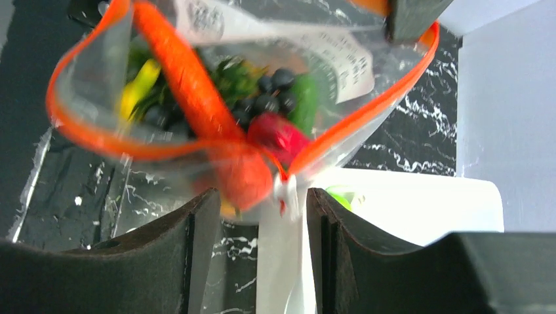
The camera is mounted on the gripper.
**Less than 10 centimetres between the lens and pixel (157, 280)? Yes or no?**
yes

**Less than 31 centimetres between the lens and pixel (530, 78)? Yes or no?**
no

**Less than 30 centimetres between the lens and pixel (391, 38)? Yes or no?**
yes

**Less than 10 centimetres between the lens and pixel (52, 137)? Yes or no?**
no

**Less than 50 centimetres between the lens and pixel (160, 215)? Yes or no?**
yes

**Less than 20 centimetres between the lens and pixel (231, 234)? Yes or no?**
no

